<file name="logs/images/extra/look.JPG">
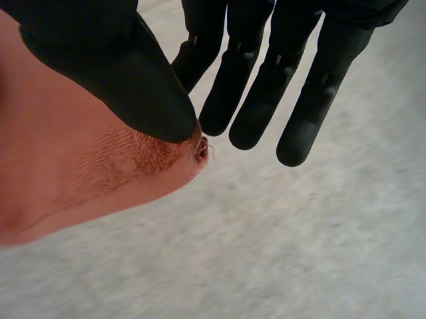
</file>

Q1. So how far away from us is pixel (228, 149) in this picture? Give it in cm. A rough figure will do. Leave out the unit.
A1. 62

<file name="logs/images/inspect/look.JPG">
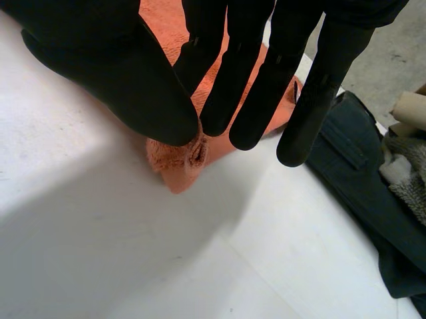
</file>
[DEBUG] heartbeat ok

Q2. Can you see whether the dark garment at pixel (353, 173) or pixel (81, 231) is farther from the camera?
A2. dark garment at pixel (353, 173)

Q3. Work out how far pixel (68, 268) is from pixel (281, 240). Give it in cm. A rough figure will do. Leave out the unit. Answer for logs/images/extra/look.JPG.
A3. 46

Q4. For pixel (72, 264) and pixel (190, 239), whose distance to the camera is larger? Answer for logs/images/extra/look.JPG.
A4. pixel (190, 239)

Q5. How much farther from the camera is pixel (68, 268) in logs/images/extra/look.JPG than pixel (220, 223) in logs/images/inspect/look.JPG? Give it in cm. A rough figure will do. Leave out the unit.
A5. 33

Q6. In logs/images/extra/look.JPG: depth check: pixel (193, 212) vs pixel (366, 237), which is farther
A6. pixel (366, 237)

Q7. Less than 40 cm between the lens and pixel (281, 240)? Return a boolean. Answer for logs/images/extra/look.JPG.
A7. False

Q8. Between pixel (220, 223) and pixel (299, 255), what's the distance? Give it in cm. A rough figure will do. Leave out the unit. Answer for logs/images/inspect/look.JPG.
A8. 7

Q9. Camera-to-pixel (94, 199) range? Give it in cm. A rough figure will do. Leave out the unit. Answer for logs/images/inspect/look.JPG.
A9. 14

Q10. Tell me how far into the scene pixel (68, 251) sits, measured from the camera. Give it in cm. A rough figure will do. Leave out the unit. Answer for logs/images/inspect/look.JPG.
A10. 12

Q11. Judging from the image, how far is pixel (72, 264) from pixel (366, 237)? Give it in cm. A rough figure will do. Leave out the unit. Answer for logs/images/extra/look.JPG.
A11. 72

